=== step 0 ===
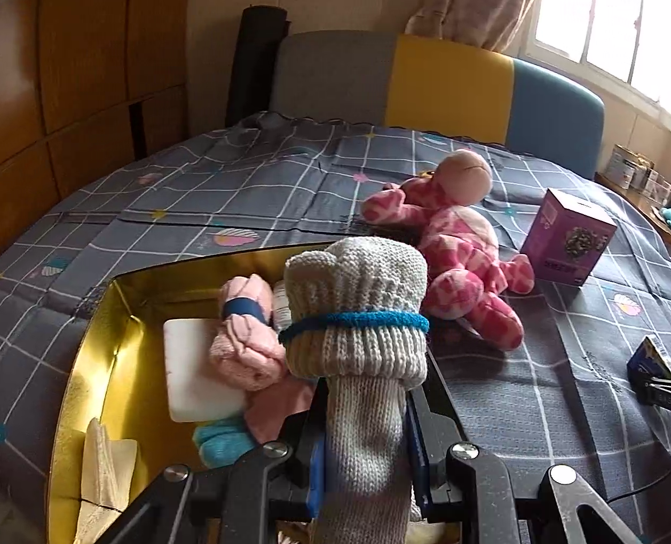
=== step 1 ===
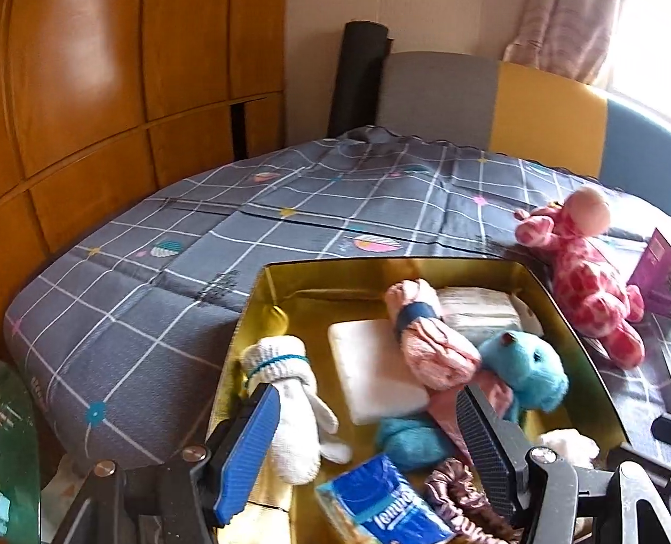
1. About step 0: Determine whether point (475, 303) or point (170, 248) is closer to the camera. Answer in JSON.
{"answer": "point (475, 303)"}
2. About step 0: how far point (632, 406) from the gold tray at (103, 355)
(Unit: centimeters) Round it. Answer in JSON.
{"answer_cm": 53}
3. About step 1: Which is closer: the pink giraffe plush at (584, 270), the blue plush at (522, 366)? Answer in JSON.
{"answer": "blue plush"}
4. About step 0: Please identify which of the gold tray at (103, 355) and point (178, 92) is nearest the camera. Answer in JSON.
{"answer": "gold tray at (103, 355)"}
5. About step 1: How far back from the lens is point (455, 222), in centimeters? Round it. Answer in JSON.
{"answer_cm": 50}
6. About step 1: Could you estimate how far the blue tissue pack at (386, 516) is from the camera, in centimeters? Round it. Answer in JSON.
{"answer_cm": 15}
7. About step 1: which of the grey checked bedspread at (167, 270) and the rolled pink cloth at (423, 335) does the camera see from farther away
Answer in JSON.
{"answer": "grey checked bedspread"}
